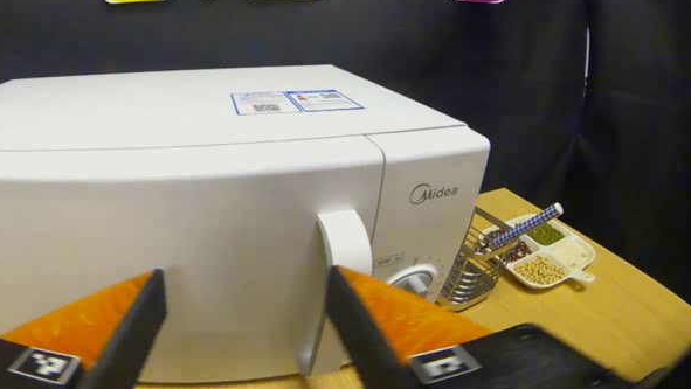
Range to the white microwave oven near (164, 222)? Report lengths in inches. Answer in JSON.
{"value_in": 5.7}

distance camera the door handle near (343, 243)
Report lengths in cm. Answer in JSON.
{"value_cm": 16.1}

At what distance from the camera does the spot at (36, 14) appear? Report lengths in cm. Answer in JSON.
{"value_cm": 31.1}

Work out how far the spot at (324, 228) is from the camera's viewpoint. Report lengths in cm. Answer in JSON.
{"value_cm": 16.6}

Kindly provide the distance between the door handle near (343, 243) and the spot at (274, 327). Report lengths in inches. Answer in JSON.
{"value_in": 3.6}

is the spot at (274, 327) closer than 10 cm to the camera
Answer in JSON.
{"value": false}

